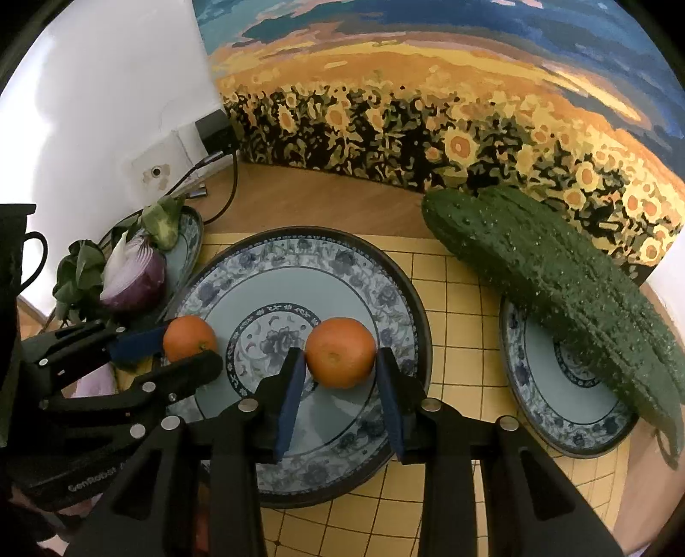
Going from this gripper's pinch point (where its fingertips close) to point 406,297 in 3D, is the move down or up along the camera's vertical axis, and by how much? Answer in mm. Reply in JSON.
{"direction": "up", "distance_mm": 31}

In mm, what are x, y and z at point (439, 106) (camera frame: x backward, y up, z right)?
(-150, 133, 70)

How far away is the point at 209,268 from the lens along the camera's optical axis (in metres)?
0.181

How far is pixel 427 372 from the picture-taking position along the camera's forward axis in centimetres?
11.7

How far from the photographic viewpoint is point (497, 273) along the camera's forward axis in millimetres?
120

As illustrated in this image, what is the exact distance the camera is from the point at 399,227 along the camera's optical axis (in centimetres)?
20.5

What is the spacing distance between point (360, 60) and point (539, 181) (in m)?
0.165

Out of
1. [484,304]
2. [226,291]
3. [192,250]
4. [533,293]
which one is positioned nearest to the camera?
[533,293]

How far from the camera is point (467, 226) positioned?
0.412 ft

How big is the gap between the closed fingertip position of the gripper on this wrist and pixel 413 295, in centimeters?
5.1

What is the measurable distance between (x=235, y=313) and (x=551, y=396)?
21.1cm

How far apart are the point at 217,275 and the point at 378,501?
0.184 m

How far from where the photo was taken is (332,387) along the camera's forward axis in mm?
118

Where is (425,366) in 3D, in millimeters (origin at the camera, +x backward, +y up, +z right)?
(-120, -39, 40)

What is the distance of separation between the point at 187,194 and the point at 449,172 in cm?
31.3

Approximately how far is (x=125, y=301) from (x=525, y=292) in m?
0.252

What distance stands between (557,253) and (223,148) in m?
0.312

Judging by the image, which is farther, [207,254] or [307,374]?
[207,254]

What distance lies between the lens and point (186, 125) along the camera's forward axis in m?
0.248

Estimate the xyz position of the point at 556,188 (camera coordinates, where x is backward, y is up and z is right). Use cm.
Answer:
(-14.1, 7.5, 16.3)

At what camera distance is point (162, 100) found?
0.206 metres

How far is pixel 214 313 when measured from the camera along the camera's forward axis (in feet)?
0.566

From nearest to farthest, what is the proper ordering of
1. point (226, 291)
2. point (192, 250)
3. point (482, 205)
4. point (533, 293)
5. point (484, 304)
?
1. point (533, 293)
2. point (482, 205)
3. point (484, 304)
4. point (226, 291)
5. point (192, 250)

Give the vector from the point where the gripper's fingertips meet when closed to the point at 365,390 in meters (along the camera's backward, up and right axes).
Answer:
(-0.002, -0.018, 0.011)

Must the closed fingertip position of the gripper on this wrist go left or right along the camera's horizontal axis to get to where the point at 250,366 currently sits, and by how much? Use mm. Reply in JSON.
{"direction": "left", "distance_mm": 58}

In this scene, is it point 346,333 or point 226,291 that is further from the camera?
point 226,291
